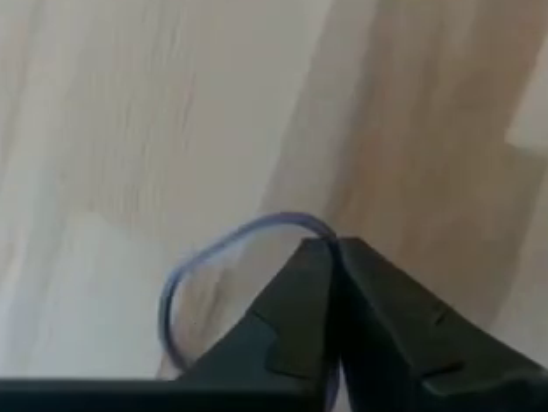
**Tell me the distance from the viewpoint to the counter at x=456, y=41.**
Roughly 4.6 in from the viewpoint.

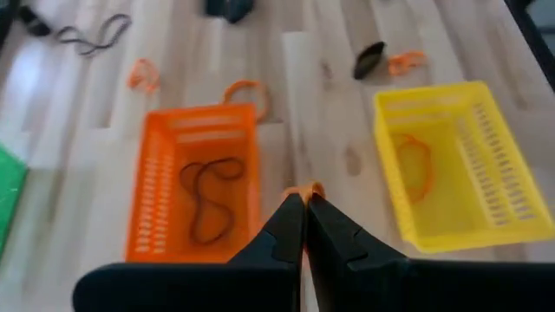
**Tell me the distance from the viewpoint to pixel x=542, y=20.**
Roughly 14.5 in from the viewpoint.

